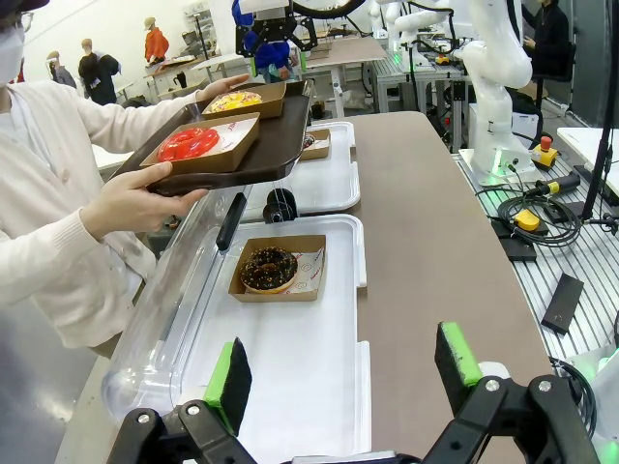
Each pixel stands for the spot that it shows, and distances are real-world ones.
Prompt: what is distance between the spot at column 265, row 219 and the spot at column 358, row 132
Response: 19.3 inches.

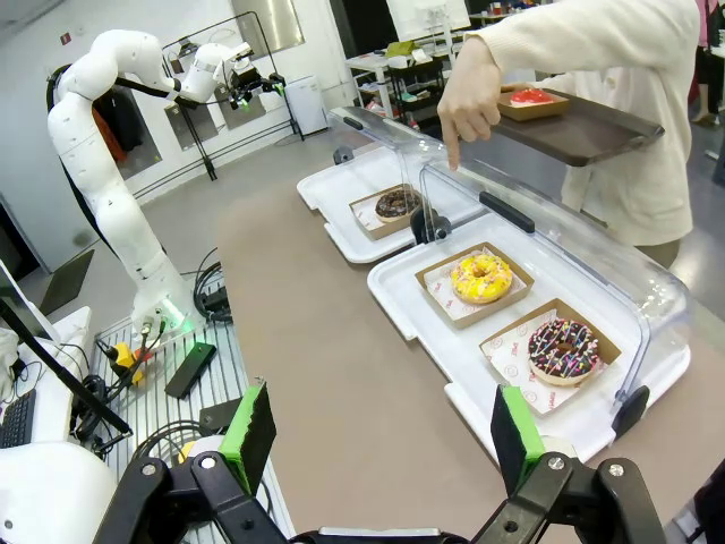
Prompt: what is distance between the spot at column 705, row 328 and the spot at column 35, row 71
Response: 205.2 inches.

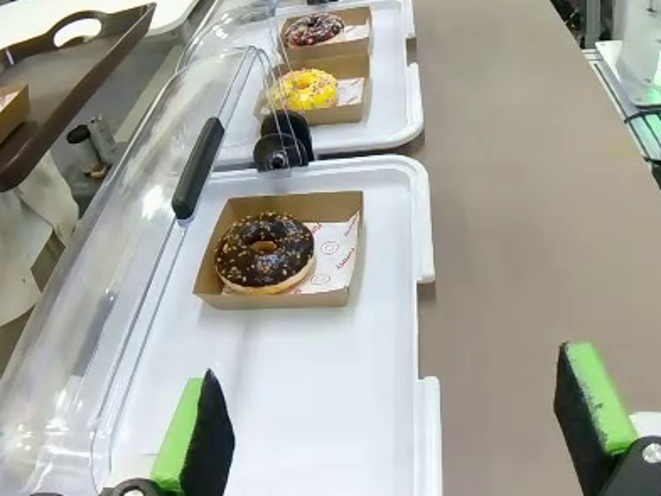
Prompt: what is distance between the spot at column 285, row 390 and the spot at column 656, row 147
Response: 27.2 inches.

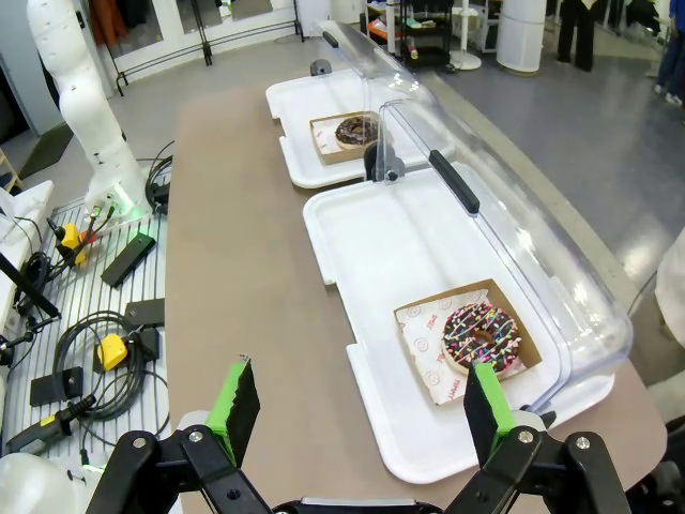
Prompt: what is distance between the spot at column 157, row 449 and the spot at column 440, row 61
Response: 135.0 inches.

